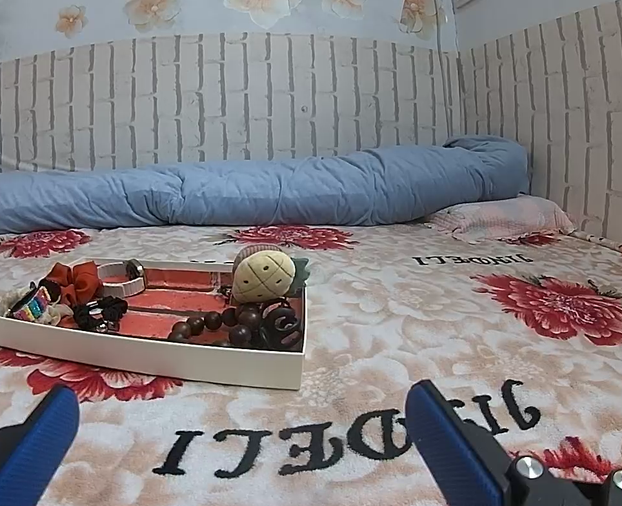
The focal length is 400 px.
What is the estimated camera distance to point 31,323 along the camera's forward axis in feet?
0.973

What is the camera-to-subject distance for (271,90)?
133.6 centimetres

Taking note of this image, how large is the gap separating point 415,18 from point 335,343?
1.478 m

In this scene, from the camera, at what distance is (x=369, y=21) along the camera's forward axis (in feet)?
4.390

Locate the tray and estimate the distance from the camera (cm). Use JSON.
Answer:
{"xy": [142, 354], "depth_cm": 30.2}

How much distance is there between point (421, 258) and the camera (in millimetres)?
721

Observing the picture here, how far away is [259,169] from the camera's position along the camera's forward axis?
1.070m

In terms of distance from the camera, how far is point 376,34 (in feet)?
4.449

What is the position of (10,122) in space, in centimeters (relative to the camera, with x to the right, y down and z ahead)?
(-112.0, -52.2, 114.1)

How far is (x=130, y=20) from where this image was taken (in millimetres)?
1163

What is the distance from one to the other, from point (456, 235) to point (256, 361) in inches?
29.49

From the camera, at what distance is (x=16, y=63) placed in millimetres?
1089

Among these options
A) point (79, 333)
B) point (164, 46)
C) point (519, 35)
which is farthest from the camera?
point (164, 46)

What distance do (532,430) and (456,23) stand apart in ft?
5.398

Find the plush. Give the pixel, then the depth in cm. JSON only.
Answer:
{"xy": [265, 277], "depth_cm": 34.6}

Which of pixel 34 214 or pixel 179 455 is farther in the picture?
pixel 34 214

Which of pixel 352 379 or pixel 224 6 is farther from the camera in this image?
pixel 224 6

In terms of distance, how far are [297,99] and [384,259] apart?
0.886m

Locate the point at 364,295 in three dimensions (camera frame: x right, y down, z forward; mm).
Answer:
(69, 54, 506)
